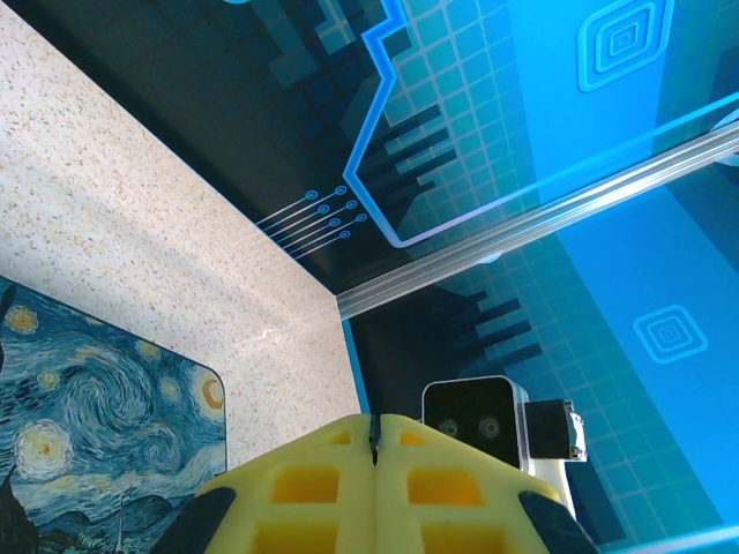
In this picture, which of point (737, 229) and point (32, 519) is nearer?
point (32, 519)

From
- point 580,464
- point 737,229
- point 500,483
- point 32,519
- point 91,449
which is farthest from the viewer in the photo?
point 737,229

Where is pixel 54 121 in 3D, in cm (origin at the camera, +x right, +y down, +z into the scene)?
(-25.4, -12.5, 35.9)

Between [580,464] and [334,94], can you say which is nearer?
[334,94]

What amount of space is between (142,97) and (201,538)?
527 millimetres

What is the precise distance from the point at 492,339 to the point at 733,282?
0.36 meters

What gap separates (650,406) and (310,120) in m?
0.60

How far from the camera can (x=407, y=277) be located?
85.1 centimetres

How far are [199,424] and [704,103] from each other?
2.696ft

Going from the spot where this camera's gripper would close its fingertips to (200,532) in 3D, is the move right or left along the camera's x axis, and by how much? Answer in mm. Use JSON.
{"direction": "left", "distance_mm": 22}

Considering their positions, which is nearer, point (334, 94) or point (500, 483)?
point (500, 483)

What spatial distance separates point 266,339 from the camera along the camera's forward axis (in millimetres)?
534

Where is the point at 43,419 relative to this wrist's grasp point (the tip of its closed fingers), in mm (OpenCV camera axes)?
(-134, 24, 87)

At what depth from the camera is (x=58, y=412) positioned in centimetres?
18.7

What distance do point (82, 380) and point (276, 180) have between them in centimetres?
45.0

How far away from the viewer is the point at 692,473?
22.60 inches

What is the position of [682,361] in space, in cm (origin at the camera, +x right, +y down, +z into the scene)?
(44.6, 12.2, 63.2)

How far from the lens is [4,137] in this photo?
308 mm

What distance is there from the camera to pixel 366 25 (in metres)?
0.47

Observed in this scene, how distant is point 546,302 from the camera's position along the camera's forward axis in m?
0.75

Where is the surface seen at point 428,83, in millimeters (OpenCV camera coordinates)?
(73, -236, 547)

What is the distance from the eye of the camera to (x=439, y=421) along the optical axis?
19.8cm

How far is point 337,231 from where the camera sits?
2.400 ft

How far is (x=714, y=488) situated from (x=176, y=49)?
80.5 centimetres

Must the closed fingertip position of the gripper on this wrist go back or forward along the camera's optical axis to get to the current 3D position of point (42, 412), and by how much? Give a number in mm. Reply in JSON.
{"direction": "forward", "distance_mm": 88}

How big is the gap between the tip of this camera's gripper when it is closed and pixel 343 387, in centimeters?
61.9

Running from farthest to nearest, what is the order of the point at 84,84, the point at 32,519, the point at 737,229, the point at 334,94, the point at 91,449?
1. the point at 737,229
2. the point at 334,94
3. the point at 84,84
4. the point at 91,449
5. the point at 32,519
